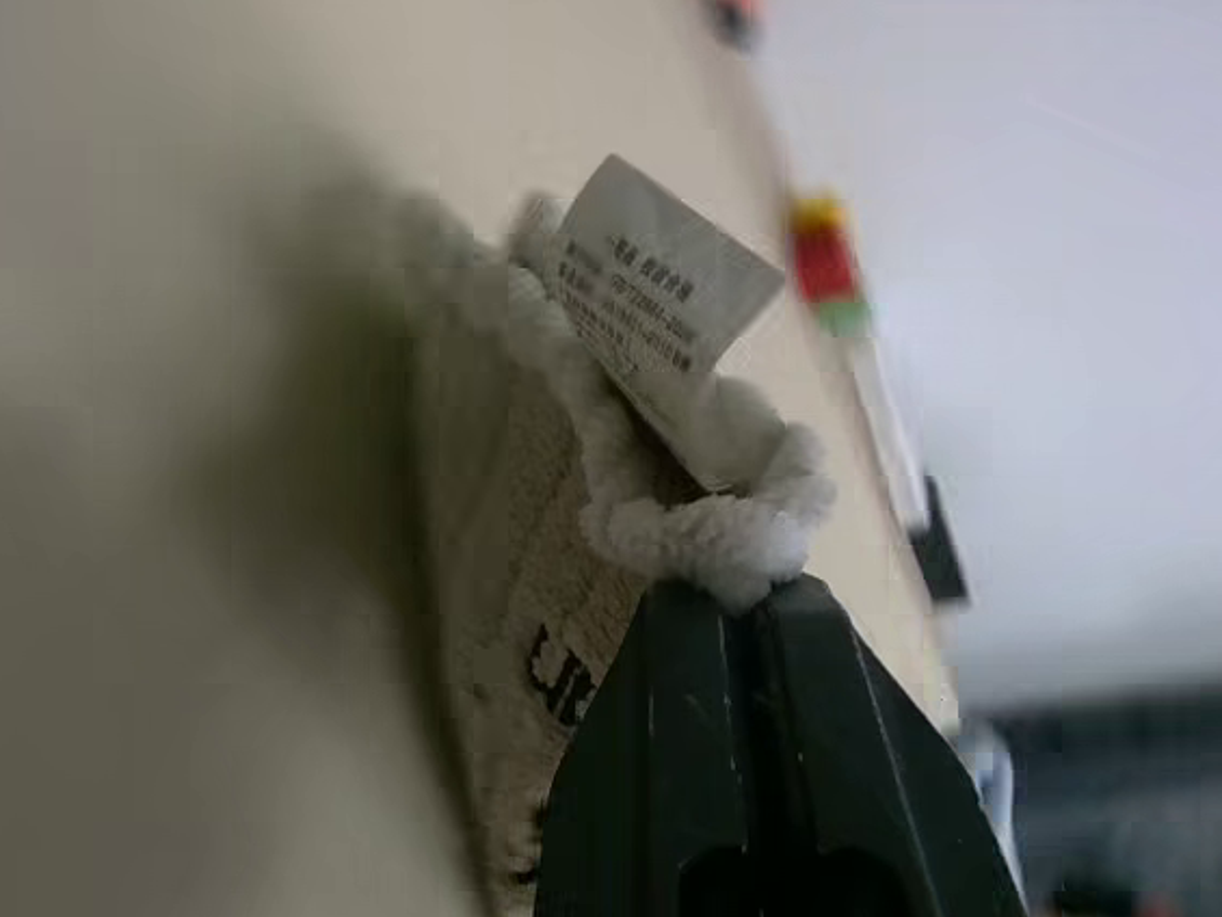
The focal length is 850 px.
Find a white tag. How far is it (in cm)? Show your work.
Pixel: (658, 288)
Edge pixels: (620, 386), (727, 237)
Size in the image = sqrt((727 - 620)**2 + (386 - 237)**2) = 183 px
Actual size ~ 2.1 cm
Distance = focal length * actual size / size in the image = 850 * 2.1 / 183 = 9.8 cm
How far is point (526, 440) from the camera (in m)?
0.114
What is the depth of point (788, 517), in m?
0.080
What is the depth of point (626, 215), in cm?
10.1
